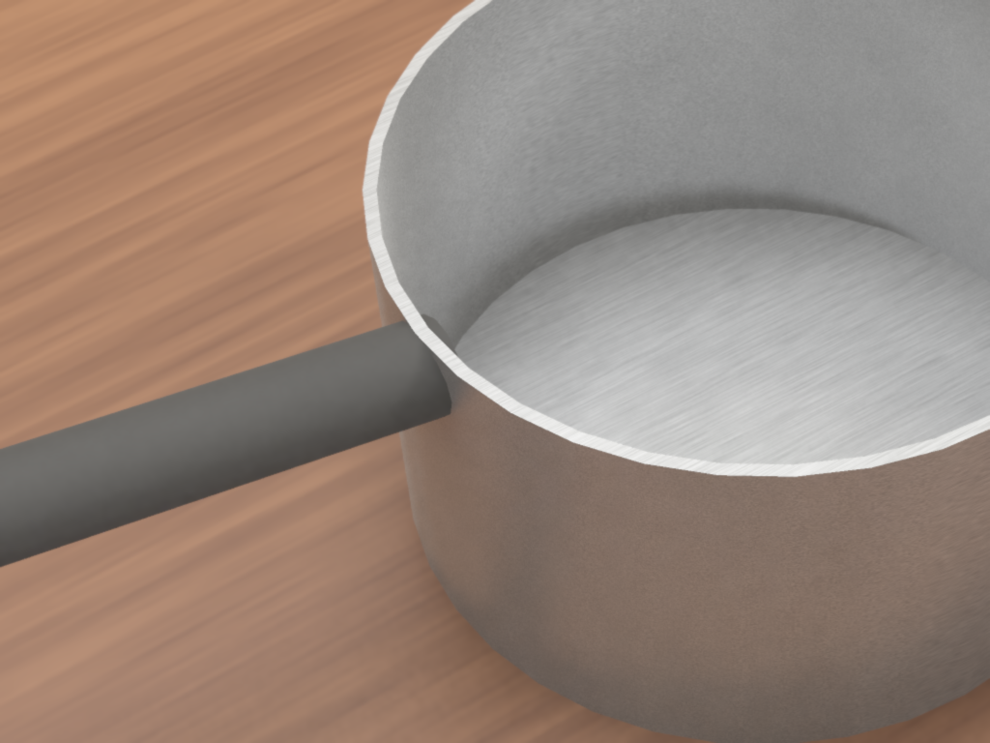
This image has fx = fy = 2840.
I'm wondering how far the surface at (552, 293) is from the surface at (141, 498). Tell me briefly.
Roughly 185 mm.

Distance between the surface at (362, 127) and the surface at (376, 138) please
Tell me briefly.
Estimated: 143 mm.

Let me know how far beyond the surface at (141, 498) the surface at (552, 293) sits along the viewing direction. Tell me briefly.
Looks like 160 mm.

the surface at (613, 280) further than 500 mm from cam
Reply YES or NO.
YES

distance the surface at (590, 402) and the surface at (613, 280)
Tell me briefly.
Close to 41 mm.

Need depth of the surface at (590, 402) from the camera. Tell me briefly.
685 mm from the camera.

